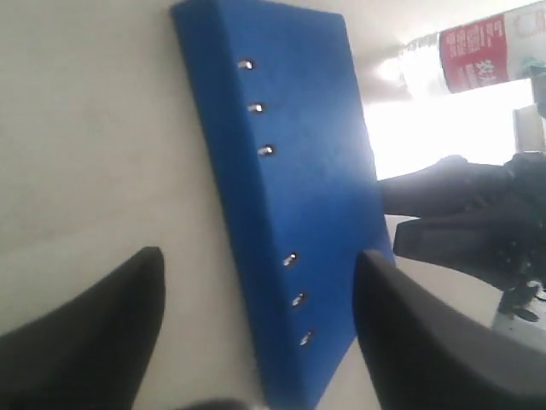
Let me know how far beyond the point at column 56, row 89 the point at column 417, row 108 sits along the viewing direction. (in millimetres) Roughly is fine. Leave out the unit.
298
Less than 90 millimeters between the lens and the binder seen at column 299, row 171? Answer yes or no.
No
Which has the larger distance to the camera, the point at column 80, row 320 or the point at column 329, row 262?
point at column 329, row 262
